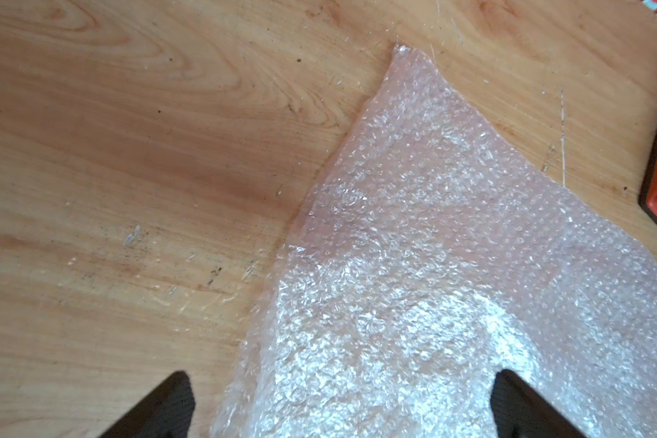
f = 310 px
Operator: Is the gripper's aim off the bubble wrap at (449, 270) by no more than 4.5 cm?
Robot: no
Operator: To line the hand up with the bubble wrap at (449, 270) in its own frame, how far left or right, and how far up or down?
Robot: Aligning the claw with the bubble wrap at (449, 270) in the gripper's frame takes 8.9 cm right and 5.9 cm down.
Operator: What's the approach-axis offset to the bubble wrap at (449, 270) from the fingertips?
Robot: To be level with the bubble wrap at (449, 270), the gripper must still advance 13.5 cm.
